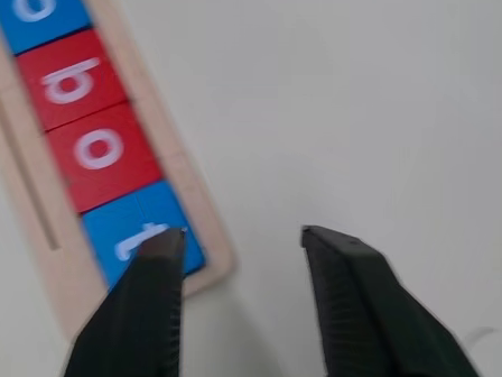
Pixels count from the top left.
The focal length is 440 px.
[request] Tell me the move, in the camera's own directions (left/right, up/down, forward/back), that brings the red square tile near [70, 76] to where the blue block near [38, 7] is. Use cm.
[reply] 1.3 cm to the left; 2.8 cm up; 0.3 cm forward
[request] Quick check: is the red square tile more than 7 cm wide? (yes/no)
[reply] No
